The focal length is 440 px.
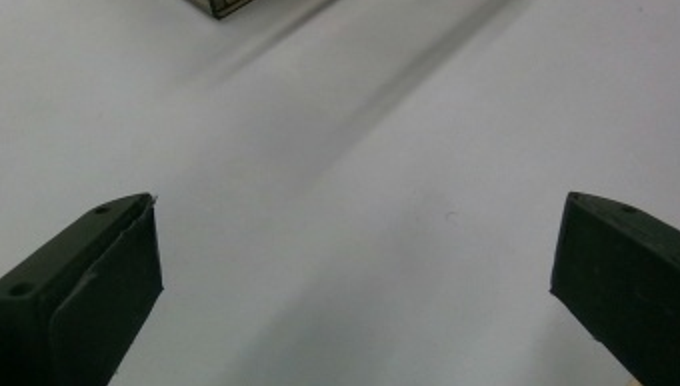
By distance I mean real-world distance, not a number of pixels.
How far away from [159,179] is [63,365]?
4.89 inches

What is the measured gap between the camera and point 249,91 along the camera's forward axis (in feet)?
0.647

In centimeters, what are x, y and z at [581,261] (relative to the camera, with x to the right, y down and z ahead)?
(4.8, 1.4, 9.0)

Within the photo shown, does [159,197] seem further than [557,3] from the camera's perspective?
No

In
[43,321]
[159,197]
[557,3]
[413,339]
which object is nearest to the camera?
[43,321]

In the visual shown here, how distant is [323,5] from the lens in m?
0.227

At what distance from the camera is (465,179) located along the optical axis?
0.574 ft

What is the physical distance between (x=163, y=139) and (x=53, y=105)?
61 millimetres

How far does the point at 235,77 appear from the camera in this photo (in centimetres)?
20.2

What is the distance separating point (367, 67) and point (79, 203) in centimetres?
13.9

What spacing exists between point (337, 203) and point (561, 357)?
0.295ft

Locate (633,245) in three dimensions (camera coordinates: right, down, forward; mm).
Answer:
(50, 9, 77)

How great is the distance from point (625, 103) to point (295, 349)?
17.3 cm

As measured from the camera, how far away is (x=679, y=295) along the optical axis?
0.070 meters

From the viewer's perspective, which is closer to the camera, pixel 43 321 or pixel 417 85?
pixel 43 321

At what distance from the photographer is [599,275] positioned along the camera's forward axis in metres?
0.085

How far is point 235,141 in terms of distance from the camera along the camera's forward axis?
184 millimetres

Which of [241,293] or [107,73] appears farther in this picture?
[107,73]

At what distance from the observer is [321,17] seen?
0.730ft

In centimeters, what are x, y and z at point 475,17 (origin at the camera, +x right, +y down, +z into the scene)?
(6.8, -8.9, 22.2)

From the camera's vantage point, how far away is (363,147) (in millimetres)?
182

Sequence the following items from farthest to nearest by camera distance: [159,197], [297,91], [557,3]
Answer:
[557,3]
[297,91]
[159,197]

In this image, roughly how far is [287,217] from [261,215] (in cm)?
1.0
